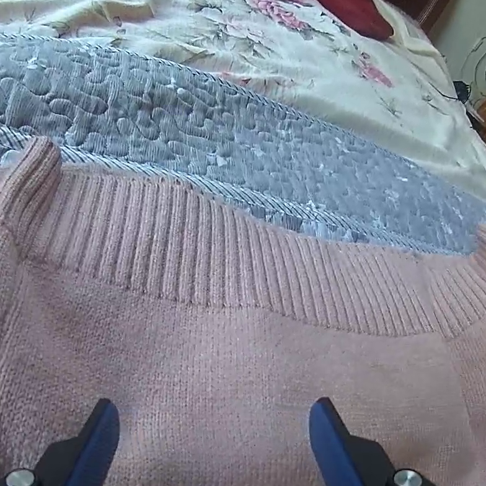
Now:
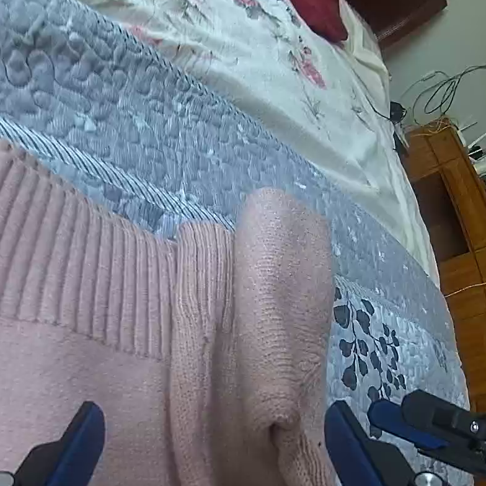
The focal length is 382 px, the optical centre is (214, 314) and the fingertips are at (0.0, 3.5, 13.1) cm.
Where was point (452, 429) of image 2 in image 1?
out of view
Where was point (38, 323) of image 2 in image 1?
[242, 307]
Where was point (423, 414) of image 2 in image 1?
out of view
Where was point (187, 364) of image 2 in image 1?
[363, 328]
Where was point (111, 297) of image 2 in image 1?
[290, 283]
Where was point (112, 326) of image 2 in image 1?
[297, 305]
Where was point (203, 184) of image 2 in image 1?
[324, 193]
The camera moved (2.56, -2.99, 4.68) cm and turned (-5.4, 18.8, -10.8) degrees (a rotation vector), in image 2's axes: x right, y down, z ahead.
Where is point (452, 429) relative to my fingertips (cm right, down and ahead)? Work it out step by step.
In image 1: out of view, so can't triangulate
Estimated depth ≈ 15.6 cm
Right of the camera ≈ 11.8 cm
Down from the camera ≈ 5.7 cm
Offset = (right, down, depth) - fingertips = (11.8, 5.7, 15.6) - (0.0, 3.5, 13.1) = (11.8, 2.2, 2.5) cm
Would closing now pinch that exact spot? no
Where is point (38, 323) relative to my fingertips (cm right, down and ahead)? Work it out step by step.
In image 1: (242, 307)
Lens distortion: too large to triangulate
Estimated depth ≈ 14.9 cm
Right of the camera ≈ -7.4 cm
Down from the camera ≈ 0.4 cm
Offset = (right, down, depth) - fingertips = (-7.4, 0.4, 14.9) - (0.0, 3.5, 13.1) = (-7.4, -3.1, 1.8) cm
Would closing now pinch that exact spot? no
